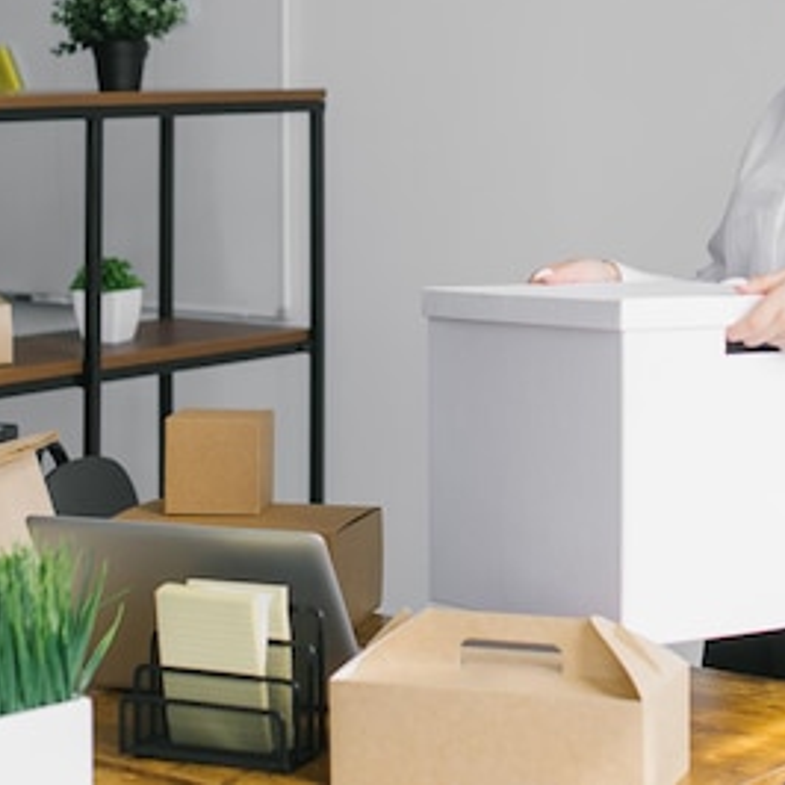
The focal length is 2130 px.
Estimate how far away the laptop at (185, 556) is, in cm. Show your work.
Edge pixels: (36, 546), (328, 548)
Actual span ≈ 23.8 cm
Span in the image = √((328 − 36)² + (548 − 546)²) = 292 px
Distance = focal length × actual span ÷ span in the image = 2130 × 23.8 ÷ 292 = 173.6 cm
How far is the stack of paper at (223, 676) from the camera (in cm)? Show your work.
Edge pixels: (224, 581), (224, 748)
Actual span ≈ 13.0 cm
Span in the image = 748 − 581 = 167 px
Distance = focal length × actual span ÷ span in the image = 2130 × 13.0 ÷ 167 = 165.8 cm
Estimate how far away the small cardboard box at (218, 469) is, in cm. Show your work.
Edge pixels: (162, 463), (274, 463)
Actual span ≈ 11.0 cm
Span in the image = 274 − 162 = 112 px
Distance = focal length × actual span ÷ span in the image = 2130 × 11.0 ÷ 112 = 209.2 cm
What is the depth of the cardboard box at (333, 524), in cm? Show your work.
Edge pixels: (142, 504), (377, 615)
Actual span ≈ 25.2 cm
Span in the image = √((377 − 142)² + (615 − 504)²) = 260 px
Distance = focal length × actual span ÷ span in the image = 2130 × 25.2 ÷ 260 = 206.4 cm
